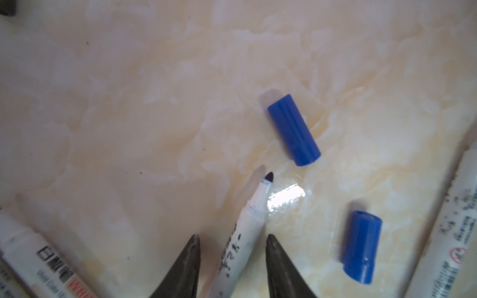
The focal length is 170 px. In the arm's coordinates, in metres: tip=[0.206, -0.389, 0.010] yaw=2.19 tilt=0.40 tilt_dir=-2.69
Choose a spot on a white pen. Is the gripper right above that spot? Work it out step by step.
White pen: at (241, 243)
Where the gripper would land: (230, 245)
Error right in the image ≈ 0.005 m
Error up in the image ≈ 0.005 m
Image right, in the arm's axes = (cos(yaw), sin(yaw)) = (cos(2.19), sin(2.19)) = (-0.580, 0.814)
Image up, in the arm's axes = (-sin(yaw), cos(yaw)) = (-0.814, -0.580)
Move = error right × image right + error up × image up = 0.005 × (-0.580, 0.814) + 0.005 × (-0.814, -0.580) = (-0.007, 0.001) m
New position = tip + move = (0.206, -0.389) + (-0.007, 0.001) = (0.199, -0.388) m
Length of the move = √((-0.007)² + 0.001²) = 0.007 m
Lined up (within 0.02 m)? 0.007 < 0.02, so yes
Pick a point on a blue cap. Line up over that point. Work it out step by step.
Blue cap: at (284, 111)
Where the gripper would land: (230, 245)
Error right in the image ≈ 0.027 m
Error up in the image ≈ 0.069 m
Image right, in the arm's axes = (cos(yaw), sin(yaw)) = (cos(2.19), sin(2.19)) = (-0.580, 0.814)
Image up, in the arm's axes = (-sin(yaw), cos(yaw)) = (-0.814, -0.580)
Move = error right × image right + error up × image up = 0.027 × (-0.580, 0.814) + 0.069 × (-0.814, -0.580) = (-0.072, -0.018) m
New position = tip + move = (0.206, -0.389) + (-0.072, -0.018) = (0.134, -0.407) m
Length of the move = √((-0.072)² + (-0.018)²) = 0.074 m
Lined up to begin with (within 0.02 m)? 0.074 ≥ 0.02, so no
